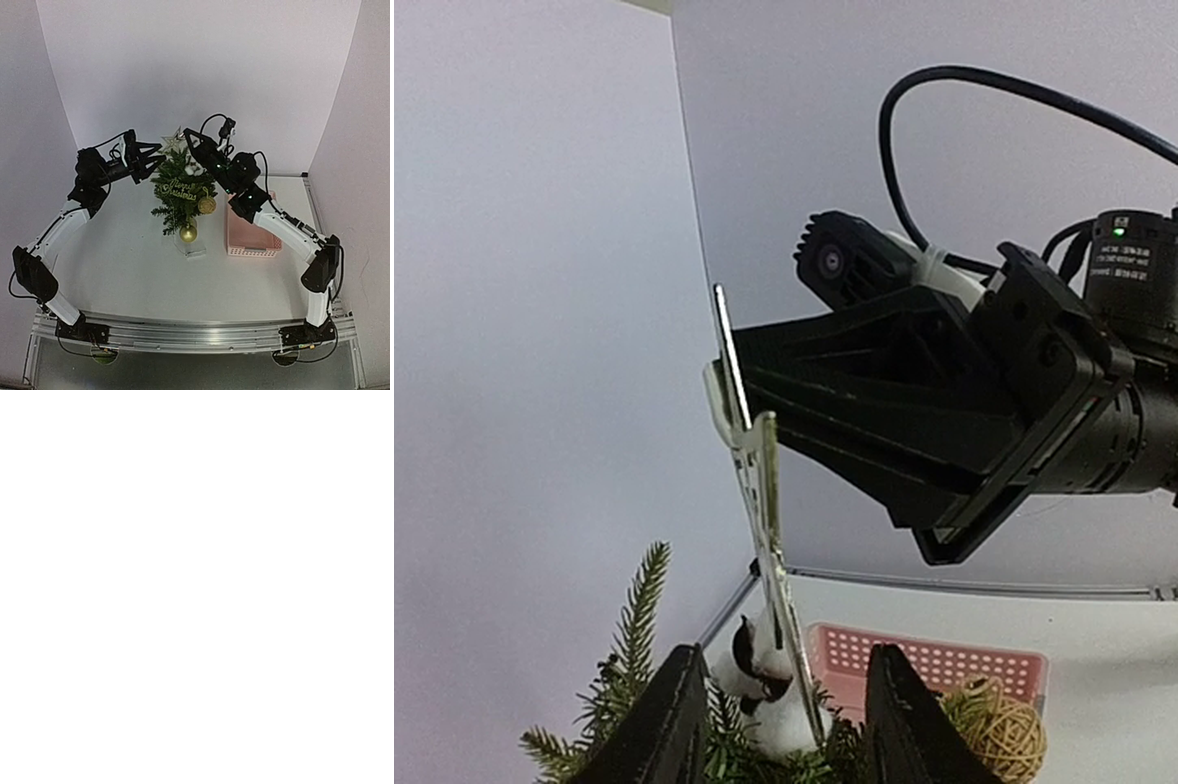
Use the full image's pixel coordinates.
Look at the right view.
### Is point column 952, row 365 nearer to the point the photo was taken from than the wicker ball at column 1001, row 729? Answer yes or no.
yes

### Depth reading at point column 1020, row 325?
approximately 153 mm

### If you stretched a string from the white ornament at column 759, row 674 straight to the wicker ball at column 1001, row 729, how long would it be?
approximately 123 mm

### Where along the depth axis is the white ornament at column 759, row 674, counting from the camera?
approximately 222 mm

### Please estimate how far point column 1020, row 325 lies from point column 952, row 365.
approximately 24 mm

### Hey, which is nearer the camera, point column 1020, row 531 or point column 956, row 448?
point column 956, row 448

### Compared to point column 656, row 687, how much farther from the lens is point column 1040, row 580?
approximately 698 mm

